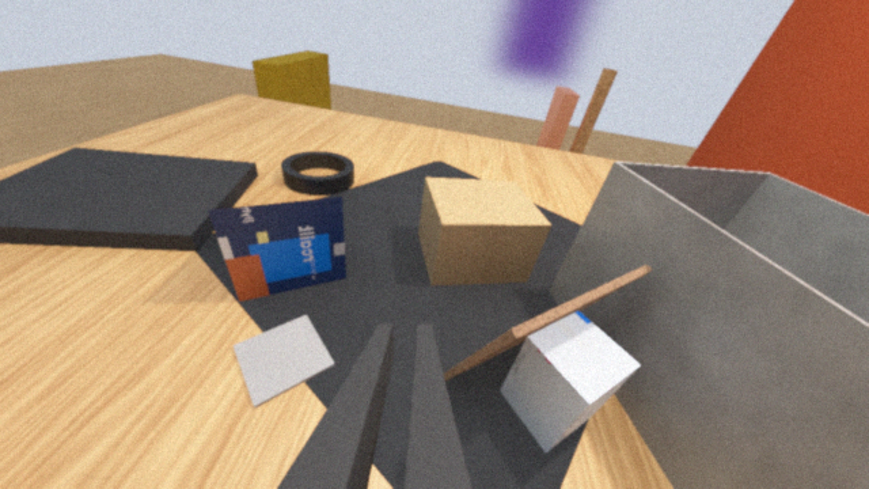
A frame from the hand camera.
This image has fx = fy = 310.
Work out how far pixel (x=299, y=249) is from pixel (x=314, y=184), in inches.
7.0
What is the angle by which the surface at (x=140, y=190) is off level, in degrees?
0
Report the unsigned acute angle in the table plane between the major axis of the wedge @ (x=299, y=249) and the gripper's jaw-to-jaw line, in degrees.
64
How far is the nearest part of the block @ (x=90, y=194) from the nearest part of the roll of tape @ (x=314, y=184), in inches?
1.4
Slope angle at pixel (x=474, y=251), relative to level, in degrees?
90
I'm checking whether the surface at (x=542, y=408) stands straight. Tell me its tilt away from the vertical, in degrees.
0
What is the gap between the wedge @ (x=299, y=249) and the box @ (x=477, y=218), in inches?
3.3
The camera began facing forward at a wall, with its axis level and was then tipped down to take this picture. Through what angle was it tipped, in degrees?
37
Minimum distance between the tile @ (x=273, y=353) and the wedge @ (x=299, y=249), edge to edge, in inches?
1.4
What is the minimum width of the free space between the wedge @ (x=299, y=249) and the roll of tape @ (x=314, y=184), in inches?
0.4
